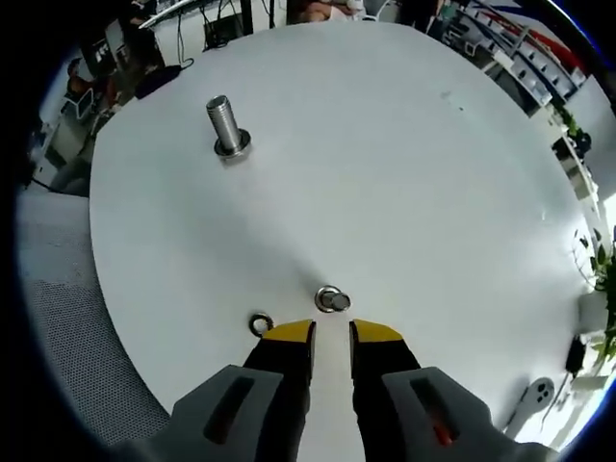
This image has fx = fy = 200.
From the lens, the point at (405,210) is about 17.2 cm away.
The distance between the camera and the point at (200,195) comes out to 15.7 cm.
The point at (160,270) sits 13.4 cm from the camera.
